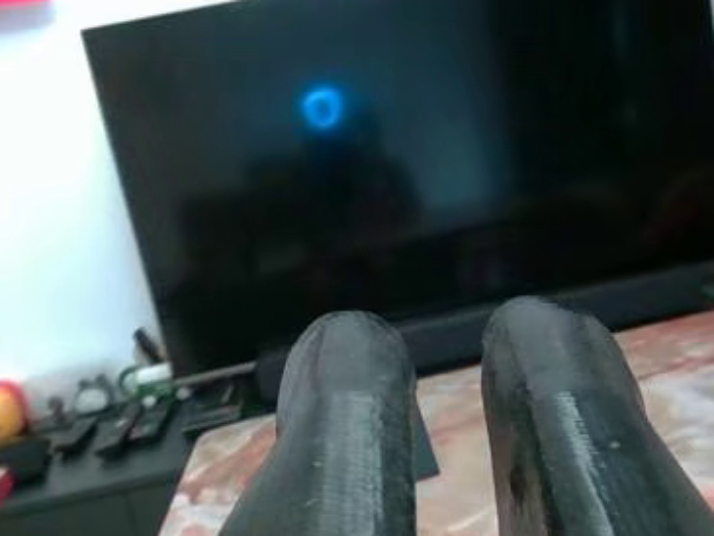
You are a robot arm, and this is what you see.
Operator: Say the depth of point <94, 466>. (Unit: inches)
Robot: The z-distance from the camera to point <94, 466> is 49.4 in.
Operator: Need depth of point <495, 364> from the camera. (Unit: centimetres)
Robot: The range from the camera to point <495, 364> is 9.1 cm.
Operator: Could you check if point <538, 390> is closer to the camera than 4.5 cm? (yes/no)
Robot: No.
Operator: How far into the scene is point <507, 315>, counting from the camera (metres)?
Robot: The camera is separated from point <507, 315> by 0.099 m.
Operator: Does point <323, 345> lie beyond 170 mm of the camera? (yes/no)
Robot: No.
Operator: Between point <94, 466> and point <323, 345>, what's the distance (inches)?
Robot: Point <94, 466> and point <323, 345> are 49.8 in apart.
